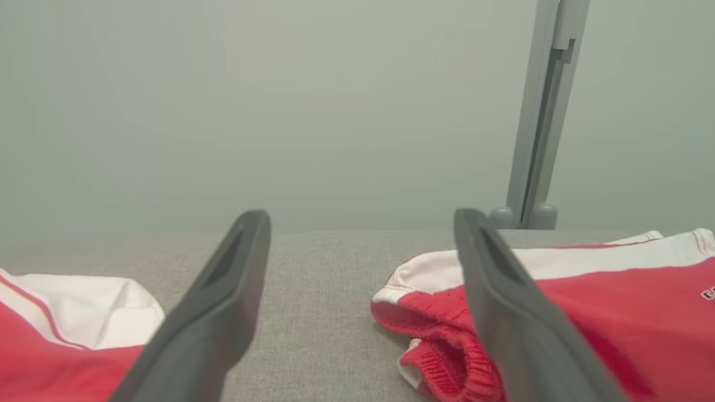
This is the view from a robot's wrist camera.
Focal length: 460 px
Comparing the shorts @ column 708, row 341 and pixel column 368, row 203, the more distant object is pixel column 368, row 203.
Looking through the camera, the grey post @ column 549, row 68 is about 65.6 cm away.
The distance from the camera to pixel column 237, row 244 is 9.3 cm.
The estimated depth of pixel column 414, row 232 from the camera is 43.2 cm.
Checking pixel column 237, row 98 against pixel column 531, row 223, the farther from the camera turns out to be pixel column 531, row 223.
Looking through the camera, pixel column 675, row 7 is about 61.2 cm away.
